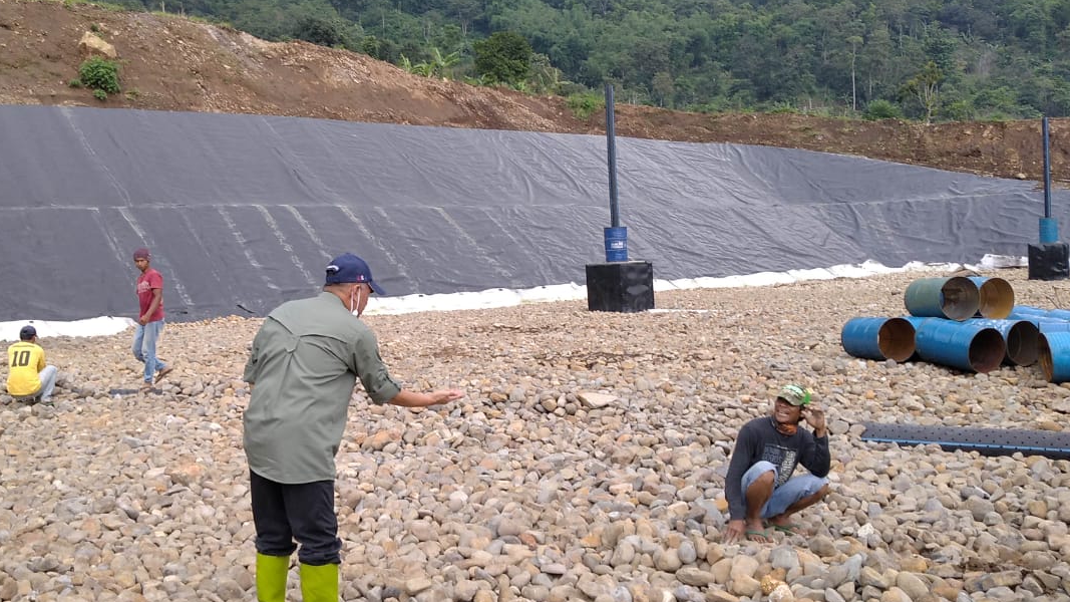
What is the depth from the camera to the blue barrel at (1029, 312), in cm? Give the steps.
Edges: (1011, 311), (1046, 315)
Actual size parallel to the image plane ~ 33.7 cm
Apparent size = sqrt((1046 - 1011)**2 + (315 - 311)**2) = 35 px
Focal length ~ 970 px
Distance from the camera = focal length * actual size / apparent size = 970 * 33.7 / 35 = 934.0 cm
